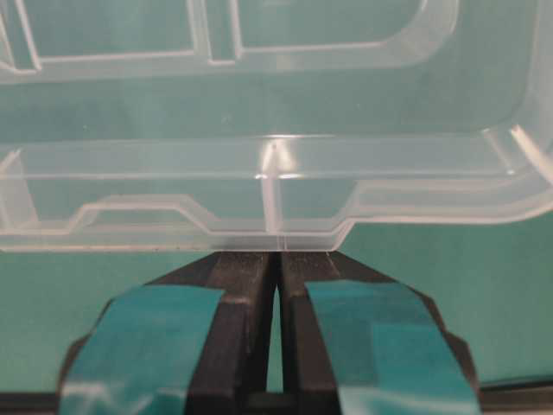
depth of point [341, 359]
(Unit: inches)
roughly 2.7 inches

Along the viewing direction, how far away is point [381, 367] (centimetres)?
roughly 6.8 centimetres

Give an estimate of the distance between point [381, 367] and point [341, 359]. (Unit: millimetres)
roughly 5 millimetres

